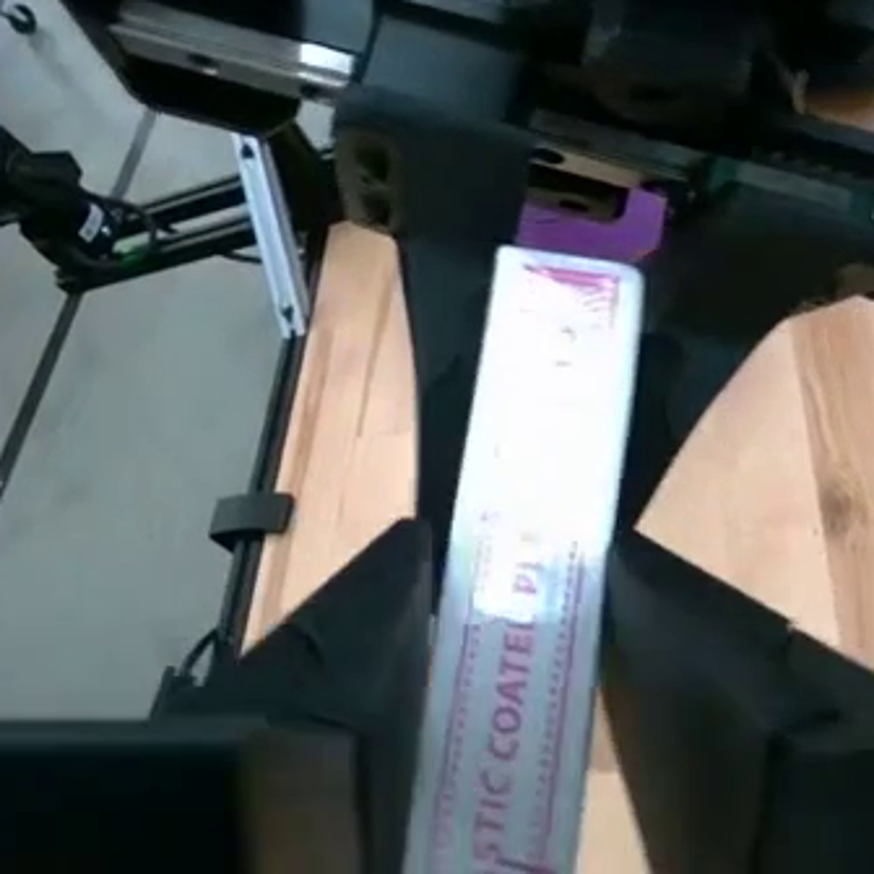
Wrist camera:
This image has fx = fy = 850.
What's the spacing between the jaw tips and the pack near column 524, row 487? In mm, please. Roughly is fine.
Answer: 13 millimeters
